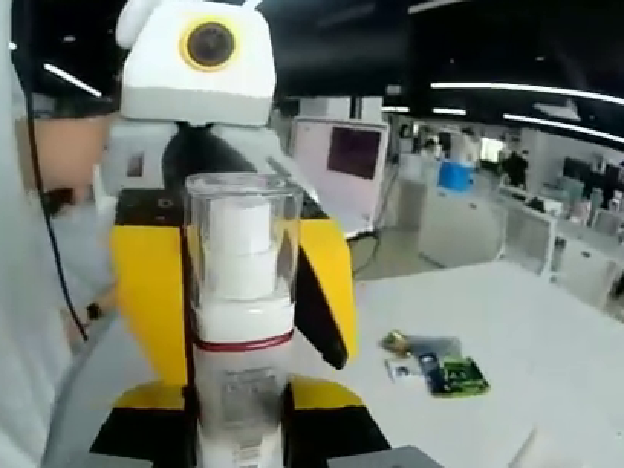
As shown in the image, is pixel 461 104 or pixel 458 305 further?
pixel 461 104

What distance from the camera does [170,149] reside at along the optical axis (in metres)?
0.15

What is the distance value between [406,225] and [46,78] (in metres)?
4.96

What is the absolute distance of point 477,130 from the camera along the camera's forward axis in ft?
15.19

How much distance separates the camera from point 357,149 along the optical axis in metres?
0.79

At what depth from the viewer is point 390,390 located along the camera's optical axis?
17.39 inches

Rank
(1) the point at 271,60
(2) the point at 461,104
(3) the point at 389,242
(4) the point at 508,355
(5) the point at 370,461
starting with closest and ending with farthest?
(5) the point at 370,461, (1) the point at 271,60, (4) the point at 508,355, (3) the point at 389,242, (2) the point at 461,104

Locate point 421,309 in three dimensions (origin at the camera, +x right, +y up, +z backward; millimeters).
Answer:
(254, -167, -697)

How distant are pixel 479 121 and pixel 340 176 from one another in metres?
4.92

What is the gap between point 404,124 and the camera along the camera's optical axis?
489.6 centimetres

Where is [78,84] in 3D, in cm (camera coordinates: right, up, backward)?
(-287.2, 198.6, -304.6)

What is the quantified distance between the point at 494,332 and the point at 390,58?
23.50 inches

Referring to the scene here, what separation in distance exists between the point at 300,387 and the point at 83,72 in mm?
4526

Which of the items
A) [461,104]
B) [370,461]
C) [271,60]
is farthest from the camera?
[461,104]

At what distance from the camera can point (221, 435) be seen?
0.09 metres

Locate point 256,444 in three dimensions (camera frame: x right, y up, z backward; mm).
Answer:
(-15, -72, -93)

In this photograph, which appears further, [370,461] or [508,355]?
[508,355]

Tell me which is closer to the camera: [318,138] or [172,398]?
[172,398]

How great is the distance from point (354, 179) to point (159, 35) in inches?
27.77

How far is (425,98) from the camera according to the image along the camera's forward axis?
501.4 cm

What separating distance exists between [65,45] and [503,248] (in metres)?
5.02

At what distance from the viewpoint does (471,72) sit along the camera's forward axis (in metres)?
4.28

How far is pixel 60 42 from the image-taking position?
101.65 inches
